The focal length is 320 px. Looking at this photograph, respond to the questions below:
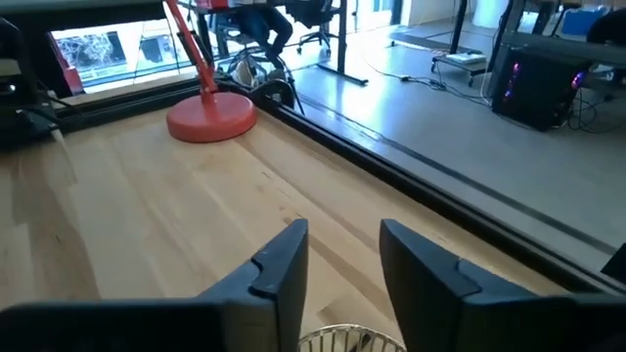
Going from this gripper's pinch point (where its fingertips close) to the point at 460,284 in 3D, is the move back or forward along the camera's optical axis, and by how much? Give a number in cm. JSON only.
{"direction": "back", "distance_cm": 4.5}

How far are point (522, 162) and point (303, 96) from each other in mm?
1812

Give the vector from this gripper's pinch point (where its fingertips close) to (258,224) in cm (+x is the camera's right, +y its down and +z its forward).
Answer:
(-7.7, 3.5, 24.2)

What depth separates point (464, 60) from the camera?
314.9 centimetres

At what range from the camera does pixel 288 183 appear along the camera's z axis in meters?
0.413

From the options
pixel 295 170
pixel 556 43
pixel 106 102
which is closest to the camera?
pixel 295 170

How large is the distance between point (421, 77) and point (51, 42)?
313.7cm

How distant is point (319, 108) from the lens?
8.775 feet

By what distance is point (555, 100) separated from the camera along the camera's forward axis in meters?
2.255

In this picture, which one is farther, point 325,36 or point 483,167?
point 325,36

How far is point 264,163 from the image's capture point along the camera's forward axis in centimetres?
45.0

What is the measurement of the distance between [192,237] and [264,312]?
0.315m

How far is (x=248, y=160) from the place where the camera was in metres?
0.457

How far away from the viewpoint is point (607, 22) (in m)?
2.308

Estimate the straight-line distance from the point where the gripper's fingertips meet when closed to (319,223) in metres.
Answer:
0.246

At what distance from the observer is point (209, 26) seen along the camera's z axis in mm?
2715

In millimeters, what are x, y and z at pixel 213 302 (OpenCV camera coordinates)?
(-12, 14, 35)

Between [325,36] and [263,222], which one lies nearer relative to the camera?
[263,222]

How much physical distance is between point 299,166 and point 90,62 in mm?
3440

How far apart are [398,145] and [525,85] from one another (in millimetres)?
1147

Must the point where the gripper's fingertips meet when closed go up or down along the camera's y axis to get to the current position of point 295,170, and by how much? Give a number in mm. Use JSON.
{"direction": "up", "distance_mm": 25}

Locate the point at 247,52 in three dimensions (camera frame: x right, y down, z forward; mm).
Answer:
(-691, -1196, 3062)

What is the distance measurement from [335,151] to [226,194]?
17.0 centimetres

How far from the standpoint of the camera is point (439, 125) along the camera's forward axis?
2.418m

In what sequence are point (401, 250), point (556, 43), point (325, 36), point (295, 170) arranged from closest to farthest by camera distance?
point (401, 250) < point (295, 170) < point (556, 43) < point (325, 36)

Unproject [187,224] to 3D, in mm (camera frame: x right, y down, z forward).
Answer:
(-147, 54, 351)

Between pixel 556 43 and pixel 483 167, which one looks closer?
pixel 483 167
